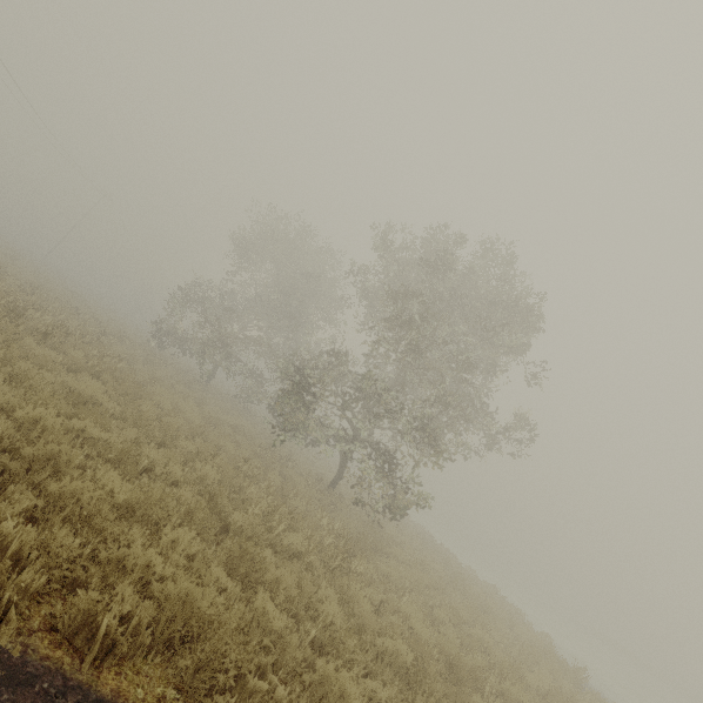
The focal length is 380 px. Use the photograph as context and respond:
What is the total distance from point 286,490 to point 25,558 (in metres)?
8.63

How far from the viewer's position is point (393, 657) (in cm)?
584

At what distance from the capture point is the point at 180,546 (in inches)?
197

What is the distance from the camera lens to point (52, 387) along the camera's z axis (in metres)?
7.87

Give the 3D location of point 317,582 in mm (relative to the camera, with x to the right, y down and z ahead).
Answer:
(-639, 4371, 7215)

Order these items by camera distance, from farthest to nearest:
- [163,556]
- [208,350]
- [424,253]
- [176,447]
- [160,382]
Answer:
1. [208,350]
2. [424,253]
3. [160,382]
4. [176,447]
5. [163,556]

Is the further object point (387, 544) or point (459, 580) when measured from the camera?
point (459, 580)

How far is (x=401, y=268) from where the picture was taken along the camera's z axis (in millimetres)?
17754

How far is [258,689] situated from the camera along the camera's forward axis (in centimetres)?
391

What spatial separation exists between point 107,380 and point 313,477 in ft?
30.8

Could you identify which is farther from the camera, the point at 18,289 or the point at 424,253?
the point at 424,253

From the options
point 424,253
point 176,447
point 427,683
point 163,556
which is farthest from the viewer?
point 424,253

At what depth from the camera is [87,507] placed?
471 cm

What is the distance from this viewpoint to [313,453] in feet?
97.8

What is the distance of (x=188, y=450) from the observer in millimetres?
9595

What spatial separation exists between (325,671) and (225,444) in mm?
8880

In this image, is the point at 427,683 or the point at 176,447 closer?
the point at 427,683

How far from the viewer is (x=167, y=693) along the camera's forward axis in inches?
138

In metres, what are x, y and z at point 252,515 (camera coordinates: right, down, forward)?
(-1.89, 3.11, 7.17)

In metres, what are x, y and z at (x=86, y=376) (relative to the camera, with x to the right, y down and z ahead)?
(-7.43, 0.70, 10.43)

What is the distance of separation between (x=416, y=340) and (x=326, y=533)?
661 cm
